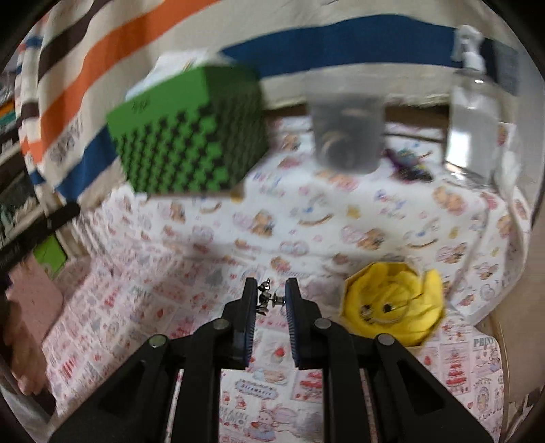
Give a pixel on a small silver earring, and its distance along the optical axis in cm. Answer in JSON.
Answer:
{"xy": [266, 297], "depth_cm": 12.5}

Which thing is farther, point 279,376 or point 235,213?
point 235,213

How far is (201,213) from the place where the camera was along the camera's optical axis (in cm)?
27.1

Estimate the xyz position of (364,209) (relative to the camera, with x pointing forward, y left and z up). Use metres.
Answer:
(0.199, -0.097, 0.021)

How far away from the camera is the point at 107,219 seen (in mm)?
368

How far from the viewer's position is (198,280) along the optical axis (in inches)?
11.80

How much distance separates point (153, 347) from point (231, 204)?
203mm

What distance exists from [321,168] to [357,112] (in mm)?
75

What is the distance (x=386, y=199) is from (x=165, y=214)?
30.0 centimetres

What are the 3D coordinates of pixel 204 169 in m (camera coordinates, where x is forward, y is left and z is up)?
(0.200, 0.068, 0.062)

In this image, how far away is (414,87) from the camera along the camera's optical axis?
156mm

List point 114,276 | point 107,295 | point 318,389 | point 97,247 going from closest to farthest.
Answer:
point 318,389, point 107,295, point 114,276, point 97,247

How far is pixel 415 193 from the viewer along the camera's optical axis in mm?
172

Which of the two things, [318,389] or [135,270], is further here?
[135,270]

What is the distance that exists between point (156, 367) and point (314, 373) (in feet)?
0.594

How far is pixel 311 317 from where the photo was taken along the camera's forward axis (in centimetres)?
8.4

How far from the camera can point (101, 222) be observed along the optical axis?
1.282 feet

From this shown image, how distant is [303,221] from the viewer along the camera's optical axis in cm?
23.6
